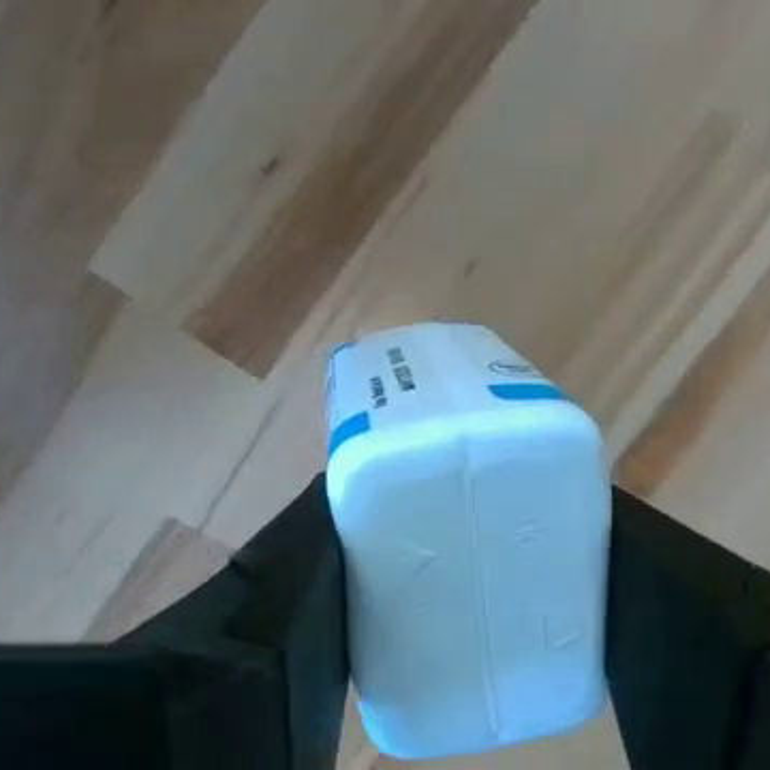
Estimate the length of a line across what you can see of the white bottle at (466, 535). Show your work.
True size: about 3.4 cm
Endpoints: (344, 552), (607, 516)
Size in pixels = sqrt((607 - 344)^2 + (552 - 516)^2) = 265 px
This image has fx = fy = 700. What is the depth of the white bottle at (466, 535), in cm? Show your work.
Distance from the camera = focal length * true size / size in pixels = 700 * 3.4 / 265 = 9.0 cm
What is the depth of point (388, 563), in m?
0.086
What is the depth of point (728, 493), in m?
0.196
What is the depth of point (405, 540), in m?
0.085
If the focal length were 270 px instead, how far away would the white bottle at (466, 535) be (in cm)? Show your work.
Distance from the camera = focal length * true size / size in pixels = 270 * 3.4 / 265 = 3.5 cm
